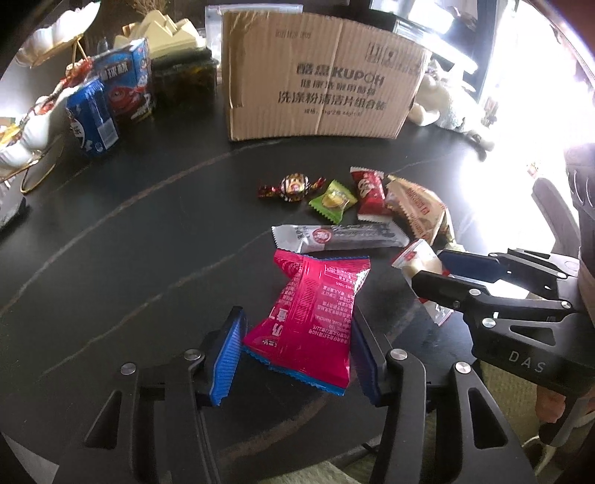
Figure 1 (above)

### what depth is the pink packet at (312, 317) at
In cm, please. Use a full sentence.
In this image, the depth of the pink packet at (312, 317) is roughly 10.4 cm.

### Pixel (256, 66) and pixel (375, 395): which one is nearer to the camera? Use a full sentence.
Depth-wise, of pixel (256, 66) and pixel (375, 395), the nearer is pixel (375, 395).

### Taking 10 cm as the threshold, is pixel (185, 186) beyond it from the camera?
Yes.

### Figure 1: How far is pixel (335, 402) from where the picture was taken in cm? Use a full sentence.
The image puts pixel (335, 402) at a depth of 12.9 cm.

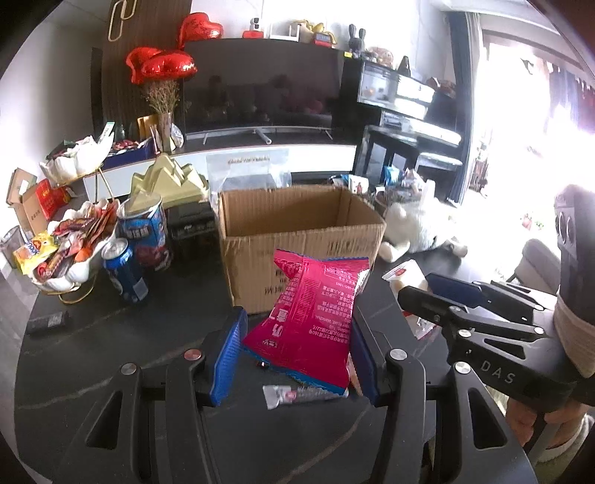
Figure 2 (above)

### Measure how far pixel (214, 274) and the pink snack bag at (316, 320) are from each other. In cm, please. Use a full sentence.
distance from pixel (214, 274) to the pink snack bag at (316, 320) is roughly 36.4 cm

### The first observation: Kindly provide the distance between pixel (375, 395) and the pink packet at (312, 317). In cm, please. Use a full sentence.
A string stretched from pixel (375, 395) to the pink packet at (312, 317) would measure 4.8 cm.

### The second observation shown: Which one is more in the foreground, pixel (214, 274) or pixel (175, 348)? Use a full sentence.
Between pixel (214, 274) and pixel (175, 348), the one that comes first in depth is pixel (175, 348).

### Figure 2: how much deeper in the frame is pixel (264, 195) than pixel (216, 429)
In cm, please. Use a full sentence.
Pixel (264, 195) sits deeper in the scene than pixel (216, 429), by 17.7 cm.

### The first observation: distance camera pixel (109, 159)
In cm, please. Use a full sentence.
Pixel (109, 159) has a depth from the camera of 21.1 cm.

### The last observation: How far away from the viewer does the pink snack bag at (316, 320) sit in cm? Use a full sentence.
Along the camera's viewing axis, the pink snack bag at (316, 320) is 10.5 cm out.

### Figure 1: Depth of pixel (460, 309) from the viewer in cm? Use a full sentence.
The camera is separated from pixel (460, 309) by 10.1 cm.

